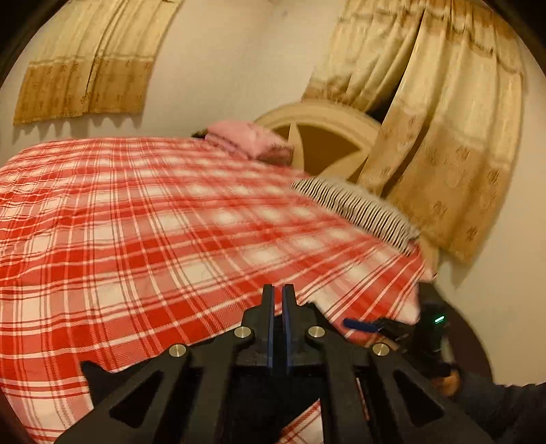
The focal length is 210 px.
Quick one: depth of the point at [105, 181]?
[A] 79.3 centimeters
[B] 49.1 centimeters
B

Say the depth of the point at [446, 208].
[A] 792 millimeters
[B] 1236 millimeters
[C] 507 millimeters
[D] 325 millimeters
A

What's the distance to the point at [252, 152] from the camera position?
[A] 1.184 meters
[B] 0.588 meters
A

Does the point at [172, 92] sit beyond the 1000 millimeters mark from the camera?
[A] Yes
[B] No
A

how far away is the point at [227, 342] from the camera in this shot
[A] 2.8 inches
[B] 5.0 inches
A

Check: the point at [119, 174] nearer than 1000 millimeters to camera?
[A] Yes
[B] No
A

